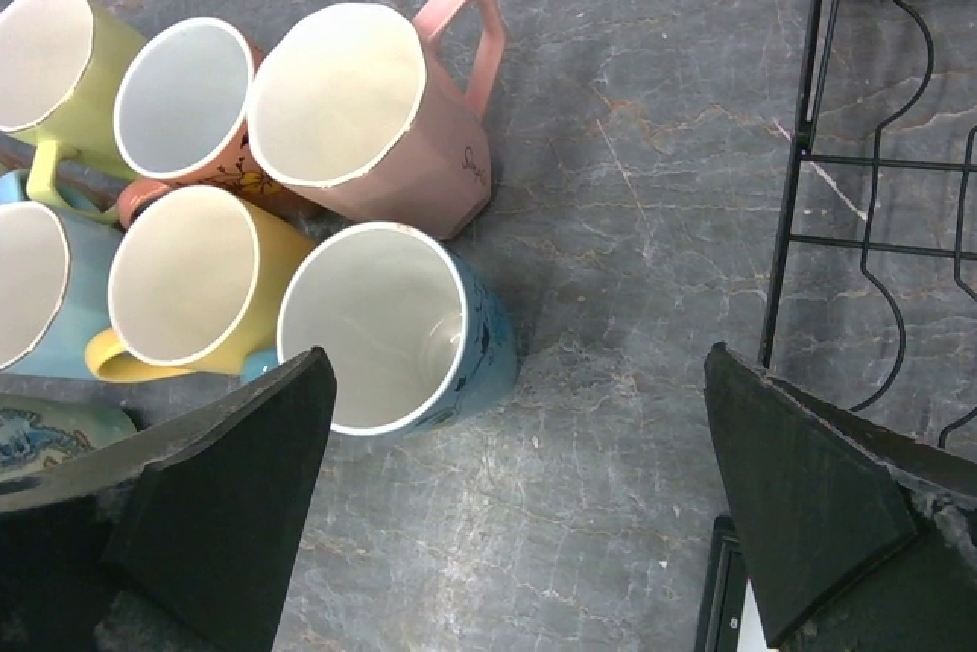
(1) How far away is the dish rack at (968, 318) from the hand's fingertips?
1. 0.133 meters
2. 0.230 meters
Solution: 2. 0.230 meters
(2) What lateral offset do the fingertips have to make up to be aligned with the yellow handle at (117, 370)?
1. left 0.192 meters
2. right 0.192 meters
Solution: 1. left 0.192 meters
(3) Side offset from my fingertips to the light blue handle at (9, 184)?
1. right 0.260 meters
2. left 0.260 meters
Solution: 2. left 0.260 meters
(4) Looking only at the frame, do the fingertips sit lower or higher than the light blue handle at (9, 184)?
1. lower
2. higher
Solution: 1. lower
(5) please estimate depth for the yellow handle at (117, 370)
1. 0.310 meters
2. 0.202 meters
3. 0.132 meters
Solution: 1. 0.310 meters
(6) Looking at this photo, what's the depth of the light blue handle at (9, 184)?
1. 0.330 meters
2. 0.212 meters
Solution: 1. 0.330 meters
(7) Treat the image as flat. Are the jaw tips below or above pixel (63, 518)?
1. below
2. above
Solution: 2. above
